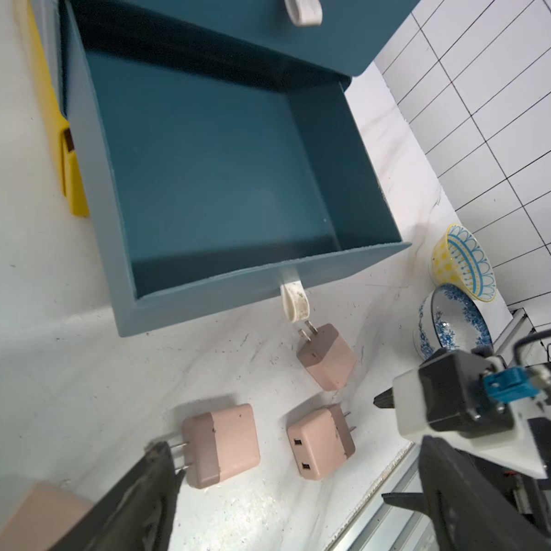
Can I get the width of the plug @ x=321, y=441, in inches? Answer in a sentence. The plug @ x=321, y=441 is approximately 2.0 inches in width.
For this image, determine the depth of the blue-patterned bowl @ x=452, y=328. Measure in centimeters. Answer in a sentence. Measured from the camera, the blue-patterned bowl @ x=452, y=328 is 43.3 centimeters away.
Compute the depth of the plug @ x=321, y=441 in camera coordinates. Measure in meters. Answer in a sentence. The estimated depth of the plug @ x=321, y=441 from the camera is 0.255 meters.
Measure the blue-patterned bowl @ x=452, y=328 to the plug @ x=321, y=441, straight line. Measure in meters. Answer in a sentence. The distance from the blue-patterned bowl @ x=452, y=328 to the plug @ x=321, y=441 is 0.276 meters.
